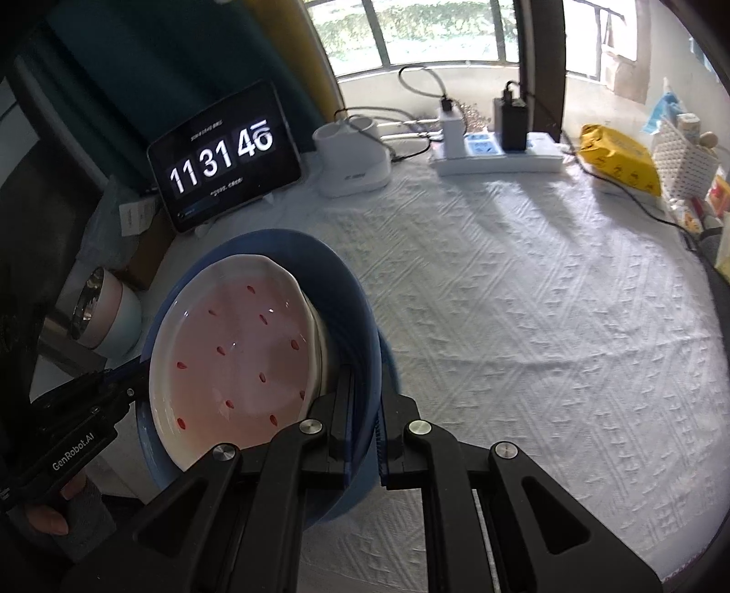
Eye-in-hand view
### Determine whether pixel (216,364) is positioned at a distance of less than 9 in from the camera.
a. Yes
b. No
a. Yes

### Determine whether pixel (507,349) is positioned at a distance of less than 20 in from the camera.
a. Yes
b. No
a. Yes

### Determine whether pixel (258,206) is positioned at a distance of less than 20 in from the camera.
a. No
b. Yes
b. Yes

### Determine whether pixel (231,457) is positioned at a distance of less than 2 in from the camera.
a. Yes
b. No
b. No

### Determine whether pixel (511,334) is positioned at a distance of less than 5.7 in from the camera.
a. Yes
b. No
b. No

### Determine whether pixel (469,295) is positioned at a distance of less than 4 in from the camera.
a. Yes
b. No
b. No

